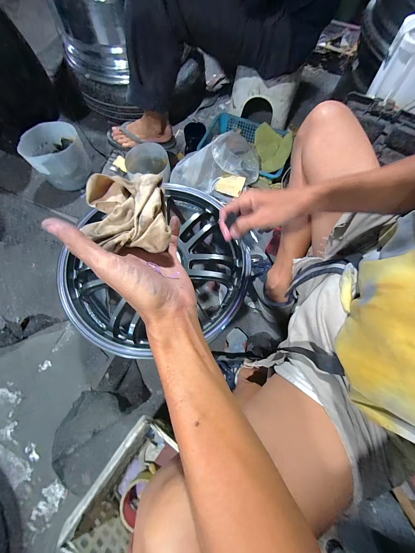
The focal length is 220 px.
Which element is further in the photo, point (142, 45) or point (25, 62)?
point (25, 62)

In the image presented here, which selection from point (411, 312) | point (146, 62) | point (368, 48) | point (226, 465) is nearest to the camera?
point (226, 465)

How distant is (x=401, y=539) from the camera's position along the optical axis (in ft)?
1.59

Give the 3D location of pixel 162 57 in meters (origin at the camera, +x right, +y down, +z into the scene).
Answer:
(-0.113, -0.551, 0.563)

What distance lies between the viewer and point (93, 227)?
22.4 cm

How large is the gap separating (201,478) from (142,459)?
0.53m

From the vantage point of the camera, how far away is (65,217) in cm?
76.9

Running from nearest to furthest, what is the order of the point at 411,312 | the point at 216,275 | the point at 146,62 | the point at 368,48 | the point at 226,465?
the point at 226,465 → the point at 411,312 → the point at 216,275 → the point at 146,62 → the point at 368,48

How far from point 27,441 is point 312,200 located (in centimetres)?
84.6

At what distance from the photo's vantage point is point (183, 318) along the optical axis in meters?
0.21

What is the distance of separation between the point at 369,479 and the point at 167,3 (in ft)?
2.87

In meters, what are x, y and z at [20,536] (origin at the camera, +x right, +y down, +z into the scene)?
(-0.425, 0.589, 0.508)

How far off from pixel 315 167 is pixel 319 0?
47.4 cm

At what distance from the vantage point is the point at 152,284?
191 millimetres

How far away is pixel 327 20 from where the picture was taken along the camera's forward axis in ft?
1.96

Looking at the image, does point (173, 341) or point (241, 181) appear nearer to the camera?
point (173, 341)

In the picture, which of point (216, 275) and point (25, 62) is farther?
point (25, 62)

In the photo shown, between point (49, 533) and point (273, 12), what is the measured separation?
52.39 inches

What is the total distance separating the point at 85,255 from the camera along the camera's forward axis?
18.4 cm

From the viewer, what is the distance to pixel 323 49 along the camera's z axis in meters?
0.96

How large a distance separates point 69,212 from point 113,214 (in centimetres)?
67.2

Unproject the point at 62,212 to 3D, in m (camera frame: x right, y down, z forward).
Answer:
(-0.502, -0.222, 0.773)

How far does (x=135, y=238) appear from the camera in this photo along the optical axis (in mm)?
228
